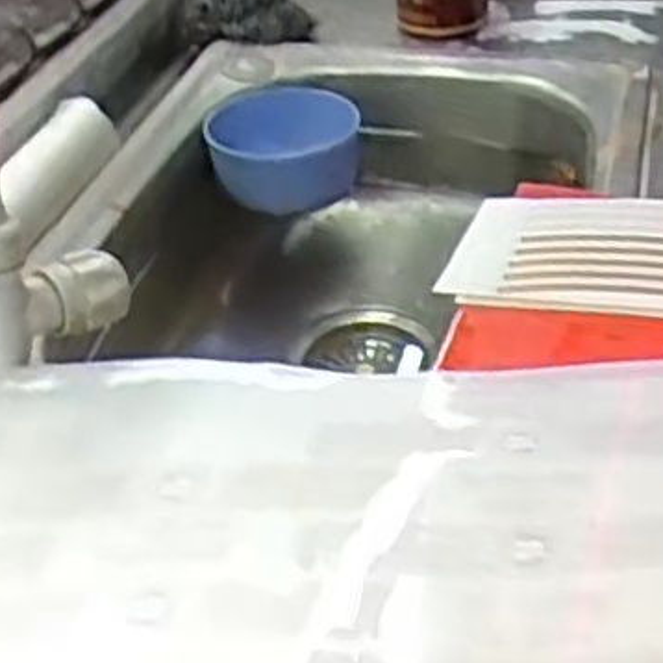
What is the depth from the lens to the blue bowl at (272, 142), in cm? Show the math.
Edge pixels: (203, 140), (360, 140)
Real size across the view ≈ 11.6 cm
Size in pixels = 360 − 203 = 157 px
Focal length ≈ 1150 px
Distance = focal length × real size ÷ size in pixels = 1150 × 11.6 ÷ 157 = 85.0 cm
